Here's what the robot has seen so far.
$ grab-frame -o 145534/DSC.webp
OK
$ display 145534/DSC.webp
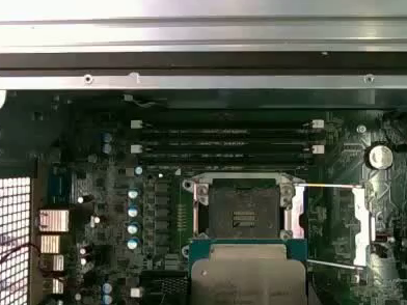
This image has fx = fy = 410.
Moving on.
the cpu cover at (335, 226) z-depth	34.0 centimetres
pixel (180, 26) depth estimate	37.6 centimetres
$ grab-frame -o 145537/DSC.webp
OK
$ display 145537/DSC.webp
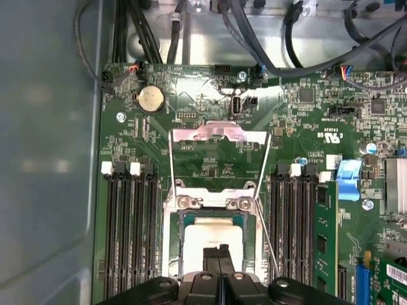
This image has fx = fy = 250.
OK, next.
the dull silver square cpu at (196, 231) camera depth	18.5 centimetres
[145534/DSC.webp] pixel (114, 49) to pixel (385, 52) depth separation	18.7 centimetres
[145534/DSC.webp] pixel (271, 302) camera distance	15.1 centimetres
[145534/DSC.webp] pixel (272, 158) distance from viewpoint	34.2 centimetres
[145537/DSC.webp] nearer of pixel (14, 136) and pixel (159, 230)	Pixel (14, 136)
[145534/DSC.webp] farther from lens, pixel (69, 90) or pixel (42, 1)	Pixel (42, 1)
